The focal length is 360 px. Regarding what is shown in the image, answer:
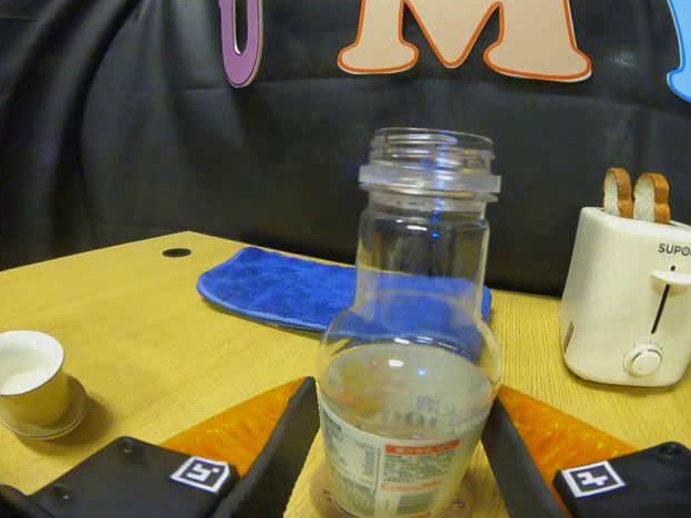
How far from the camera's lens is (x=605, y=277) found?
0.728 feet

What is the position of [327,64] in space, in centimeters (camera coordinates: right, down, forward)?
(-4.4, -36.2, 50.7)

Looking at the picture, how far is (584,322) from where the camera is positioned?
0.245 meters

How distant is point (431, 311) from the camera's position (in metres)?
0.093

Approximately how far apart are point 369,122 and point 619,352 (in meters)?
0.478

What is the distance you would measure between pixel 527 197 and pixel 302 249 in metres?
0.407

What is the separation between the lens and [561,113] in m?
0.363

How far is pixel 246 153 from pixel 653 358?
71.3 cm

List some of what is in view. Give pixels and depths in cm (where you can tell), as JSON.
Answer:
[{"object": "bottle", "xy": [410, 358], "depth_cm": 9.3}, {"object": "cup", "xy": [22, 377]}]

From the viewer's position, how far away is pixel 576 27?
0.302m

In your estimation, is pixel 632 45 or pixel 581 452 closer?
pixel 581 452

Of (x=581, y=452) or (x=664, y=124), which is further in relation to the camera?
(x=664, y=124)

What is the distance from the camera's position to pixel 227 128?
65.6 cm

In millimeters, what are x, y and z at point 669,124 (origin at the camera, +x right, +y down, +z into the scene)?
(414, -196, 283)

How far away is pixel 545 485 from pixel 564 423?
0.131 ft

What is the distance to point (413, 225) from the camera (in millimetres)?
85

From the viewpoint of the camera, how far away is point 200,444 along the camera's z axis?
0.093 m

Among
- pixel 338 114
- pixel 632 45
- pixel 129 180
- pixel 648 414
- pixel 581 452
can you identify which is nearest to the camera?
pixel 581 452
